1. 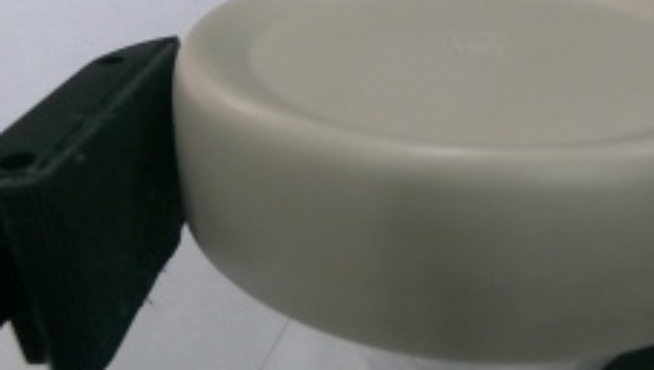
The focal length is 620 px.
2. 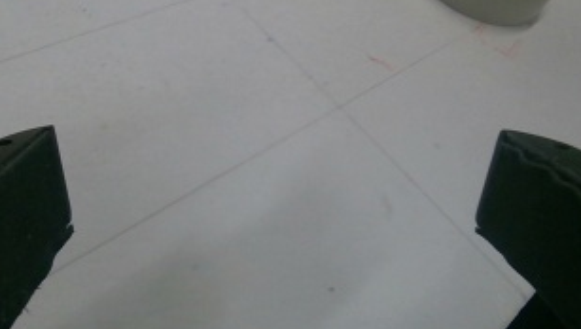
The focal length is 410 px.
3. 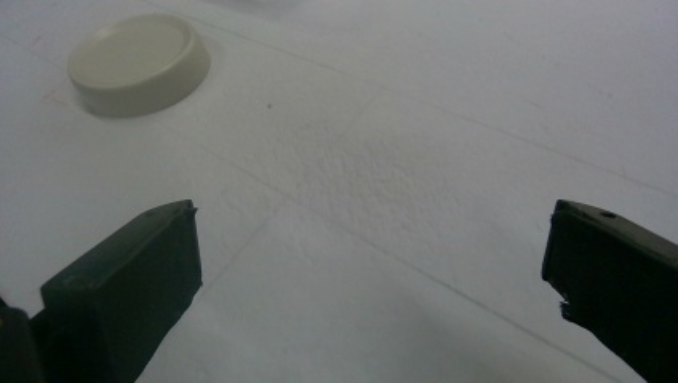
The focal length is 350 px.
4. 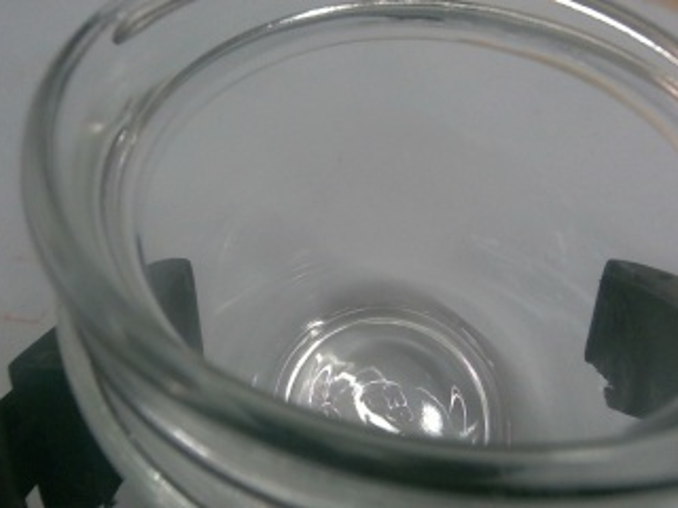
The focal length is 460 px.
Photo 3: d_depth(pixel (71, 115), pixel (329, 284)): 7.3 cm
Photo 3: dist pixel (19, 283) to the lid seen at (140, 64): 13.4 cm
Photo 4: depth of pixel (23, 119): 20.6 cm
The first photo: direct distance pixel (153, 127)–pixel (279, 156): 2.7 cm
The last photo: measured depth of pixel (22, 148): 19.5 cm
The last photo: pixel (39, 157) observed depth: 19.0 cm
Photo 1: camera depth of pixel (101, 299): 7.8 cm
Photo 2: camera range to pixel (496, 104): 22.0 cm
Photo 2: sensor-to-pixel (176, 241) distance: 13.6 cm
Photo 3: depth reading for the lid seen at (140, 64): 21.1 cm
